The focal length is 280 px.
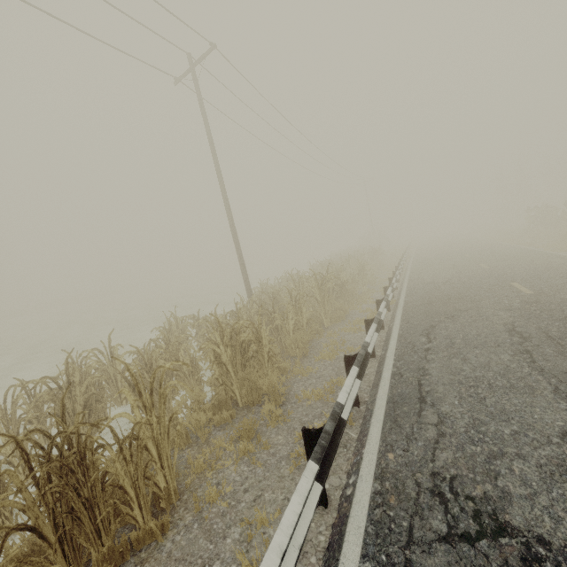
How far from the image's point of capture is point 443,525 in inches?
98.1

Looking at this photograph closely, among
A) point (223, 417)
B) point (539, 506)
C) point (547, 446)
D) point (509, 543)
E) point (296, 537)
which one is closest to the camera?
point (296, 537)

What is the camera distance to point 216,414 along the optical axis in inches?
199

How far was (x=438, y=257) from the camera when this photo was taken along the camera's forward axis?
21.7 m

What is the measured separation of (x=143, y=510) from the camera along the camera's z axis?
3160mm

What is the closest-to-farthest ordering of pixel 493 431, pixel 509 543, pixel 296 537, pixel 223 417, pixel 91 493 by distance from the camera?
pixel 296 537
pixel 509 543
pixel 91 493
pixel 493 431
pixel 223 417

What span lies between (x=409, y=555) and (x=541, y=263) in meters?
15.0

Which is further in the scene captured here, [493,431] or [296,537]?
[493,431]

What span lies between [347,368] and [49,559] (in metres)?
4.28

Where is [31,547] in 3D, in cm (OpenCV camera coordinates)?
(-267, 281, 301)

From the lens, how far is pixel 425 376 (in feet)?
16.5

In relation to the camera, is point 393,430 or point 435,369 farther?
point 435,369

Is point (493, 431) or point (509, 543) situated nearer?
point (509, 543)

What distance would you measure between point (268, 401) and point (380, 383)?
2.06 metres

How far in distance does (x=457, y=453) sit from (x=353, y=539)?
60.9 inches

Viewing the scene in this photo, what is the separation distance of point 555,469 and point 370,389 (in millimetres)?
2669

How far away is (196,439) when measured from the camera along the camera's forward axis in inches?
187

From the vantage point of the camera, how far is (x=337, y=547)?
254 cm

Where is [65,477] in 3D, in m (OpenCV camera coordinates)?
(-2.10, 1.87, 2.73)

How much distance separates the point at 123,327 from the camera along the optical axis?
21094 mm

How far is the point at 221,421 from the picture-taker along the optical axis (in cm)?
505
